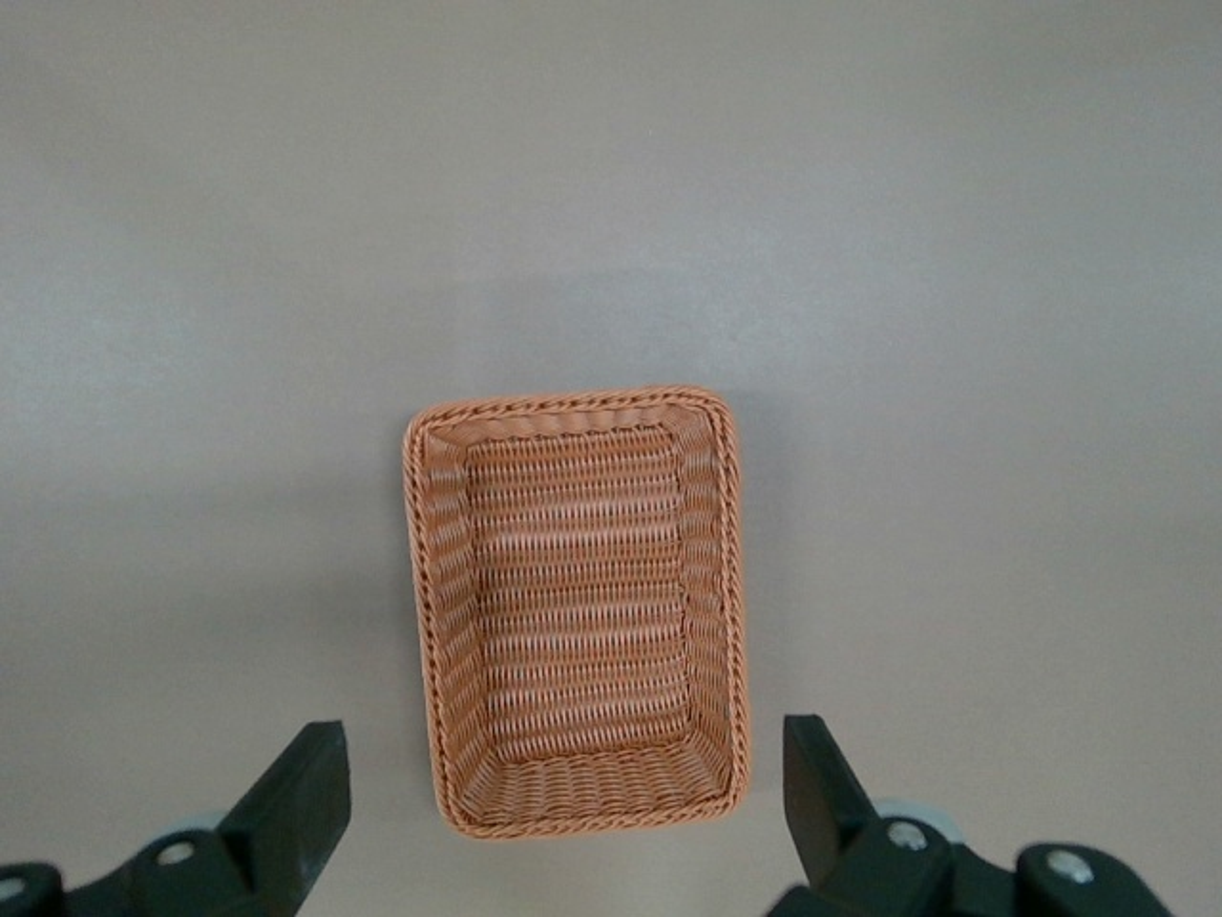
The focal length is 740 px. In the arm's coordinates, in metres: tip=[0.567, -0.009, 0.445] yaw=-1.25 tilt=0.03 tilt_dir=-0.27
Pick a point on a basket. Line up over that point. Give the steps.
Basket: at (575, 516)
Spot straight below the gripper: (588, 485)
Error right in the picture ~ -0.011 m
Error up in the picture ~ -0.025 m
Picture right, in the arm's axes = (cos(yaw), sin(yaw)) = (cos(-1.25), sin(-1.25)) = (0.315, -0.949)
Picture up, in the arm's axes = (-sin(yaw), cos(yaw)) = (0.949, 0.315)
Move = error right * picture right + error up * picture up = -0.011 * (0.315, -0.949) + (-0.025) * (0.949, 0.315) = (-0.027, 0.003) m
New position = tip + move = (0.567, -0.009) + (-0.027, 0.003) = (0.540, -0.006) m
Length of the move = sqrt((-0.027)**2 + 0.003**2) = 0.027 m
Lined up already (within 0.02 m)? 0.027 >= 0.02, so no
